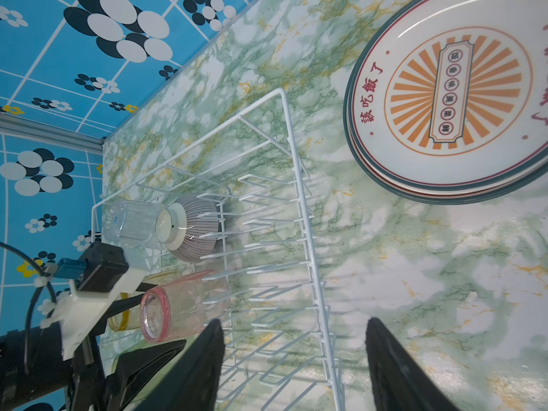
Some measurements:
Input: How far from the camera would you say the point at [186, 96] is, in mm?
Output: 519 mm
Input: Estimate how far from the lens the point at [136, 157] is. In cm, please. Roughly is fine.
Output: 64 cm
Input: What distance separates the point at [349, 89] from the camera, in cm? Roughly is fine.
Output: 25 cm
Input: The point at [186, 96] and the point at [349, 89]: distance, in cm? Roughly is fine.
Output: 40 cm
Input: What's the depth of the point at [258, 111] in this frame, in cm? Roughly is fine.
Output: 39 cm
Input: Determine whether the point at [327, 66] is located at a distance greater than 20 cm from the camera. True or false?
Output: true
